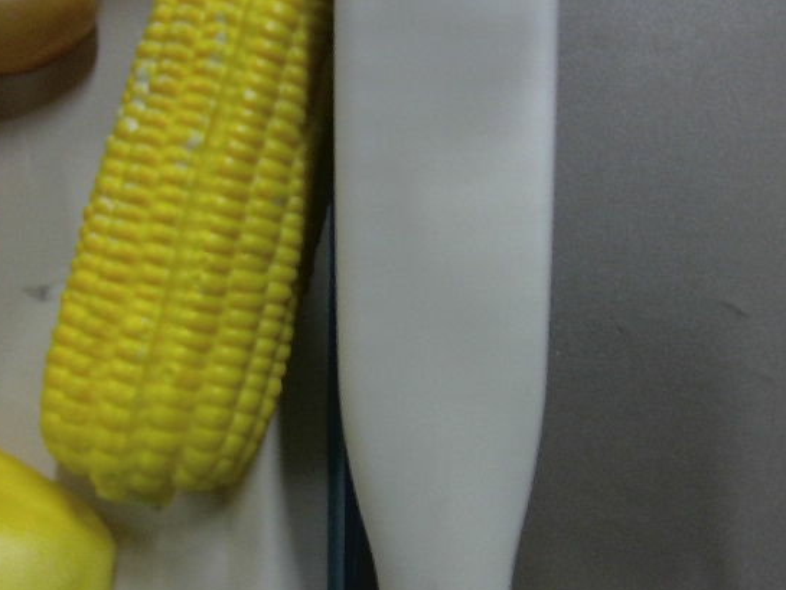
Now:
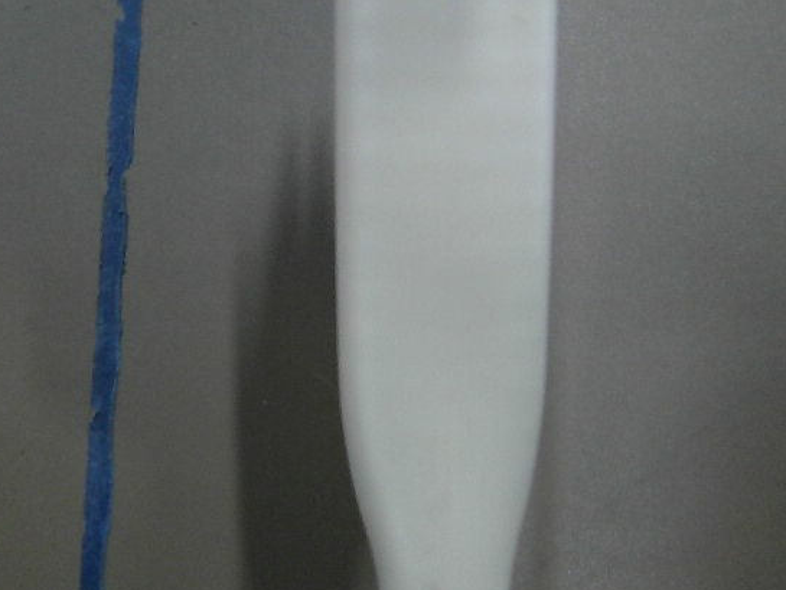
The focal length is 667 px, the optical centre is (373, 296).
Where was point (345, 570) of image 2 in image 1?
[666, 576]
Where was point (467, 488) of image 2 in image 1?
moved
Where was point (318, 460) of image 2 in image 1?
[634, 438]
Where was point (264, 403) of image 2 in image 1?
[570, 364]
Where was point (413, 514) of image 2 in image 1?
moved
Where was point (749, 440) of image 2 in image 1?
out of view
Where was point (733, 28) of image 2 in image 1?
out of view
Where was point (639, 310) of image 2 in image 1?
out of view
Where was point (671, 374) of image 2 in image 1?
out of view
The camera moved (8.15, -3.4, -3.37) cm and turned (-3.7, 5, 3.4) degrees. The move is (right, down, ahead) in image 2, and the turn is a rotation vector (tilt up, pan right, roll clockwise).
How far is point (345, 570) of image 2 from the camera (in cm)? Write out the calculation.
Match in image 1: (666, 576)
Lens distortion: small
Without the rotation = (666, 576) rotated by (3.7, -5, -3.4) degrees = (607, 503)
Shift in x = 607 − 345 = 262 px
Pixels from centre = 607 − 373 = 234 px
Depth = (focal length × move right − pixels from centre × move ahead) / shift = (667 × 8.15 − 234 × (-3.37)) / 262 = (5436.05 − (-788.58)) / 262 = 6224.63 / 262 = 23.8 cm
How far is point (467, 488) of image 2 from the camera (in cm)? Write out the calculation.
Match in image 1: it moved, so can't triangulate
Estimated depth ≈ 10.8 cm
